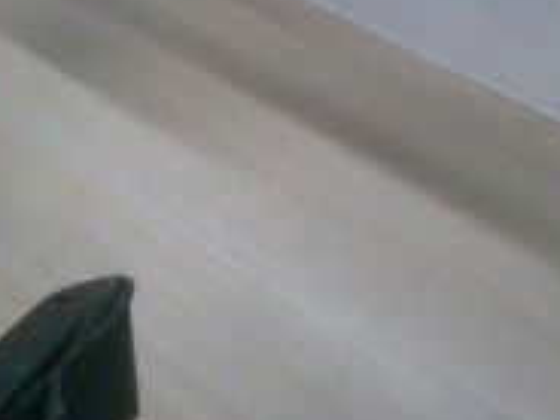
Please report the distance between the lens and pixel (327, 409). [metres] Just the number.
0.130
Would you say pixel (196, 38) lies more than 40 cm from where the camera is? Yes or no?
no
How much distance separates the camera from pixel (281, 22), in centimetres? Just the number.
18.5
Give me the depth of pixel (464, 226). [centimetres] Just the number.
14.9
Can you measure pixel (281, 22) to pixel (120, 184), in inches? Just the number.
2.5
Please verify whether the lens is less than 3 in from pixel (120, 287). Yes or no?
no
